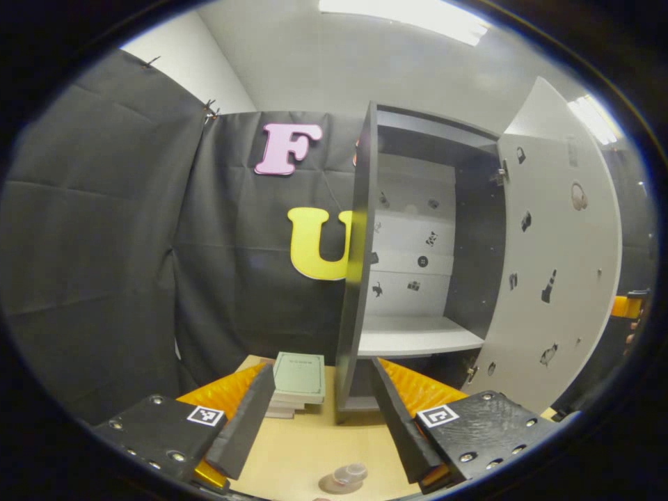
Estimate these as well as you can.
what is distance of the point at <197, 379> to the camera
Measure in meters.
0.795 m
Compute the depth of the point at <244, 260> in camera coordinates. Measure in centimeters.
85.1 cm
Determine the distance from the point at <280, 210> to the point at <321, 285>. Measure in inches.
15.3 in
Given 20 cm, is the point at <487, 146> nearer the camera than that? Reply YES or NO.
NO
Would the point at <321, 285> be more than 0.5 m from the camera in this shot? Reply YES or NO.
YES
